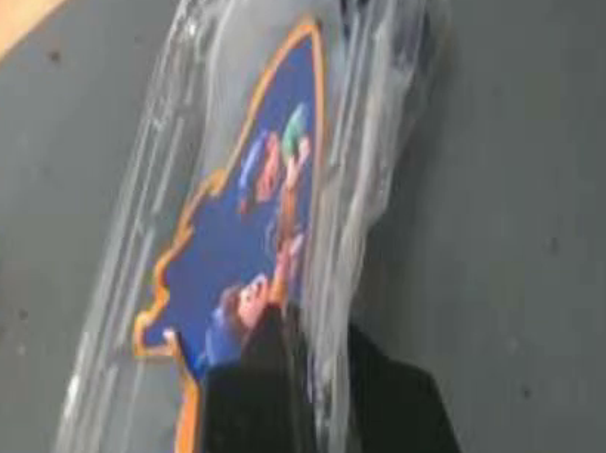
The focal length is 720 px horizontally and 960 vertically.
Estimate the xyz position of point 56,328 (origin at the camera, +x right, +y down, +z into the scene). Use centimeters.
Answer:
(-9.0, 2.8, 25.4)

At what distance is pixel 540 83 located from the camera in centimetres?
18.4

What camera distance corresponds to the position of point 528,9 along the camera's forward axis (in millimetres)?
200

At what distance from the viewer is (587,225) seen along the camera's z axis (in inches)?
6.16

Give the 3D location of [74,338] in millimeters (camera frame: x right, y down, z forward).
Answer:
(-80, 30, 244)

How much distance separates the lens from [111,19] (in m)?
0.368

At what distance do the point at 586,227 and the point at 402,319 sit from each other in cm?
4.2

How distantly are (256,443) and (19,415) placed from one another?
0.167m

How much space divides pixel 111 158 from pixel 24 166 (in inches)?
3.02

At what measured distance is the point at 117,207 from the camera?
271 mm

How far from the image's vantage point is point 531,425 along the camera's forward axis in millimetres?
140

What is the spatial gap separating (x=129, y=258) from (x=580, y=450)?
0.160 meters

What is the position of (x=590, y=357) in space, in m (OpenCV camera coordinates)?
(0.055, 0.019, 0.141)

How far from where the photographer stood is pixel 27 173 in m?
0.336

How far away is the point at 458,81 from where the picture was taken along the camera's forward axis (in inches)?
7.89

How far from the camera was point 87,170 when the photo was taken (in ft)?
0.991

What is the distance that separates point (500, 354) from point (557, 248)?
0.071 feet
